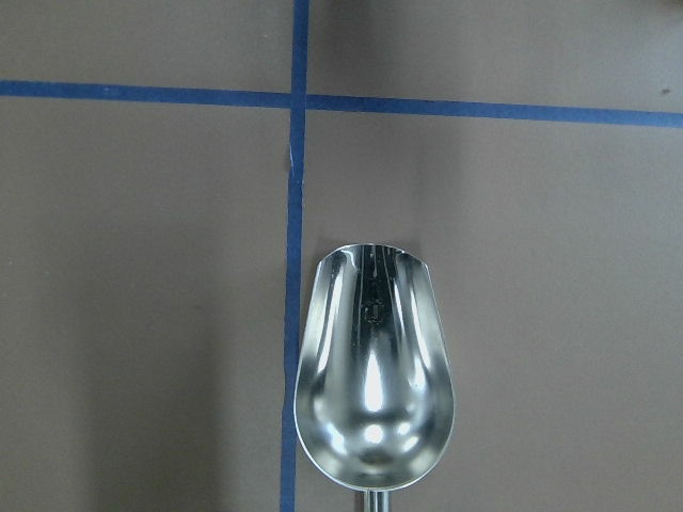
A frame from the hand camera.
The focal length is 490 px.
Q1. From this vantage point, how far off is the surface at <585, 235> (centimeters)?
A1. 35.0 centimeters.

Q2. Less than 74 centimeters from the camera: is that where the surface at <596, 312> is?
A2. Yep.

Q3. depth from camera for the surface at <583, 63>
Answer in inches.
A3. 13.7 inches.

